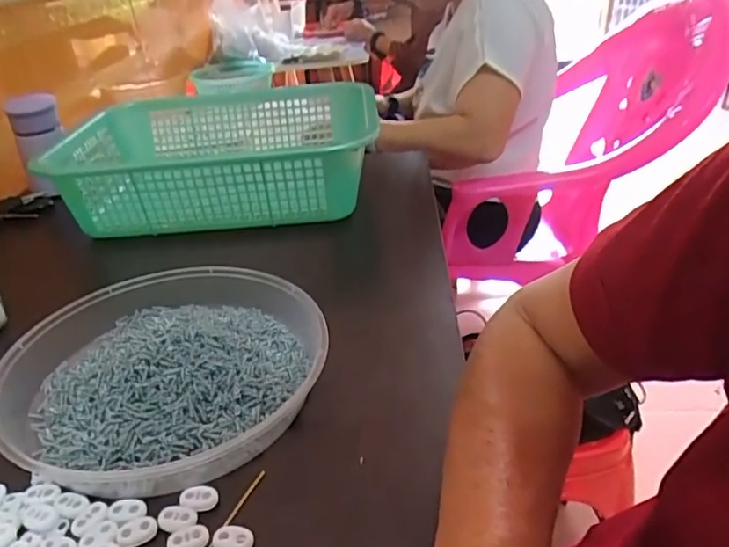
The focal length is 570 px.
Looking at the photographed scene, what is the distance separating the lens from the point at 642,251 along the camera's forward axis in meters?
0.28

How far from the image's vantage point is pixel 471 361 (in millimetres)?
350

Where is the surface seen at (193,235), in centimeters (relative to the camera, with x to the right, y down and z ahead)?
(-20.0, -4.4, 65.3)

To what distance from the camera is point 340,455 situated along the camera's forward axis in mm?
362

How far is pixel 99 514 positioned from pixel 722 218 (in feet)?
1.14

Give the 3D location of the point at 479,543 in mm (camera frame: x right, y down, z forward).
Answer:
(49, 116, 249)

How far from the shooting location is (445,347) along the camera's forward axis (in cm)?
45.2

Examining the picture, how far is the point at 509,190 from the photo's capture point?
3.616 feet

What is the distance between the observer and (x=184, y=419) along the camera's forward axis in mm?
376

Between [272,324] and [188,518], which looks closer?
[188,518]

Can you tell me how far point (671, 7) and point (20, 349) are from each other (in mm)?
1362

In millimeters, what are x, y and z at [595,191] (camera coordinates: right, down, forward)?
(475, -169, 1229)

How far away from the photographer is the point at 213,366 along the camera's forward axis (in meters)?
0.40

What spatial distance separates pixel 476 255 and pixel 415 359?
30.95 inches

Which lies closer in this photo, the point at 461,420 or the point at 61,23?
the point at 461,420

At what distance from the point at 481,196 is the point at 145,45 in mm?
1294

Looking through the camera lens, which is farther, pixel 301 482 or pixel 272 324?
pixel 272 324

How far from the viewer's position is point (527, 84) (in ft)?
3.51

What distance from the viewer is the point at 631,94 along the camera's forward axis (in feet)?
4.35

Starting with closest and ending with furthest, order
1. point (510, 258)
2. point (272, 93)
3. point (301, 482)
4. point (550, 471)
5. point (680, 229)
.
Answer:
point (680, 229)
point (550, 471)
point (301, 482)
point (272, 93)
point (510, 258)

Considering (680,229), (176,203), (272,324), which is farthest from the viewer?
(176,203)

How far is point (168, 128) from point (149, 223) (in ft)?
0.82

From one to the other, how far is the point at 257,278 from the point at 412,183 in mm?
371
